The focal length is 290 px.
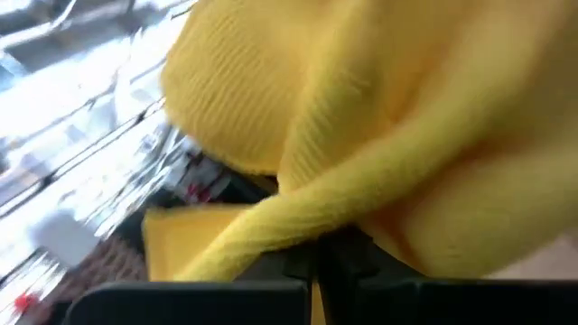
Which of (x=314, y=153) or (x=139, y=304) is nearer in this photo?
(x=139, y=304)

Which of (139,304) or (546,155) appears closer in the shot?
(139,304)

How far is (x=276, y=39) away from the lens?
9.6 centimetres

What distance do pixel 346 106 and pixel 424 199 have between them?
0.037 metres

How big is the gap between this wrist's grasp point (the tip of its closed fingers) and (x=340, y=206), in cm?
3.3

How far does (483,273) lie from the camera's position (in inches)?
3.33

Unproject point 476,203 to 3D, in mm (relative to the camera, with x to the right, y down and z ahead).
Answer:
(54, 11, 85)

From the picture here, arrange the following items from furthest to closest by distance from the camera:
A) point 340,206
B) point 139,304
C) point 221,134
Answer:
point 221,134 → point 340,206 → point 139,304

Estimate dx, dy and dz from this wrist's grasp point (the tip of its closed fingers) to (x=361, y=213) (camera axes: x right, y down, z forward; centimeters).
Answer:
(0.9, -0.6, -2.9)

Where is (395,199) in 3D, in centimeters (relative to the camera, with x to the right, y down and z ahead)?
(3.0, 1.0, 8.4)

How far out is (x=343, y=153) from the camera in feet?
0.282

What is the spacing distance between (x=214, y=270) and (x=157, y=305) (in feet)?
0.123

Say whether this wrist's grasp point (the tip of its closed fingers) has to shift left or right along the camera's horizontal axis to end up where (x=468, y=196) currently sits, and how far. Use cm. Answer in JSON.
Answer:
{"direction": "right", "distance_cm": 4.2}

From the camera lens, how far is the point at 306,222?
0.075 meters

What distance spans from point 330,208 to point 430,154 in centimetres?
3.3

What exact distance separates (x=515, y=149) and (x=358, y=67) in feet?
0.178

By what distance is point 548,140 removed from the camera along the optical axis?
0.088 meters

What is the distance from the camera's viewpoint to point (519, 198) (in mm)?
84

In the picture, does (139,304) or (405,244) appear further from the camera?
(405,244)

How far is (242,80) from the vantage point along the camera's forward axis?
9.5 centimetres

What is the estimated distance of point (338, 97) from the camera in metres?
0.084

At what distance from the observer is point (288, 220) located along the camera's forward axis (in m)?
0.074

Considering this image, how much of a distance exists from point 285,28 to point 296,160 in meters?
0.045

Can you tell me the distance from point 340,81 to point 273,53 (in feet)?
0.085

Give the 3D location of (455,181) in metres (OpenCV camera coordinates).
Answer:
(0.050, 0.005, 0.088)

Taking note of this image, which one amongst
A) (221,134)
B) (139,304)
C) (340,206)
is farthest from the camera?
(221,134)
